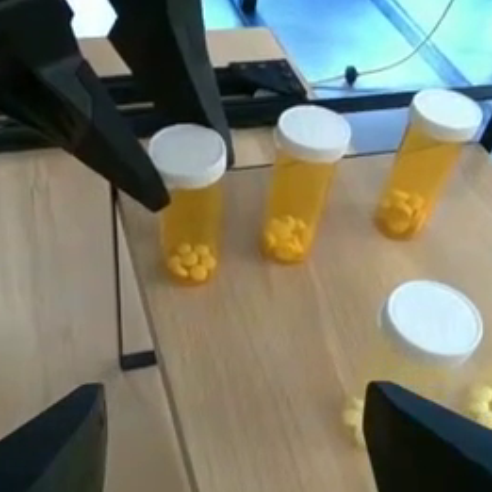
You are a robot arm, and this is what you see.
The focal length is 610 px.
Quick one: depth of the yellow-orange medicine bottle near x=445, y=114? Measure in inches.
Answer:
Approximately 9.1 inches.
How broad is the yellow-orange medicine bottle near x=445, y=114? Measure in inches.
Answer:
It measures about 0.9 inches.
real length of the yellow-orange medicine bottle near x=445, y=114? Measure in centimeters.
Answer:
Approximately 6.4 centimeters.
